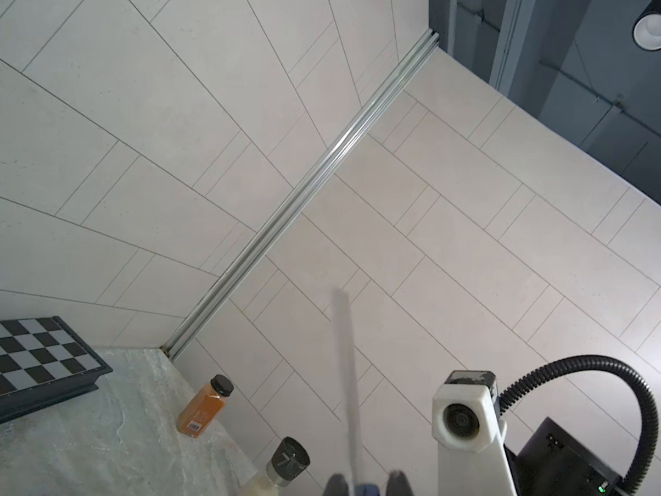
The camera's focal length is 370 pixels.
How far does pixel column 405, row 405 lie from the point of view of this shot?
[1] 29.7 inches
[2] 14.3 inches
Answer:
[1]
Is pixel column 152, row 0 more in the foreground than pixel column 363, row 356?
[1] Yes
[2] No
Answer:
[1]
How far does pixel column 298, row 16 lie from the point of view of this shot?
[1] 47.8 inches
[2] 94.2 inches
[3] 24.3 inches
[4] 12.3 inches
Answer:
[3]
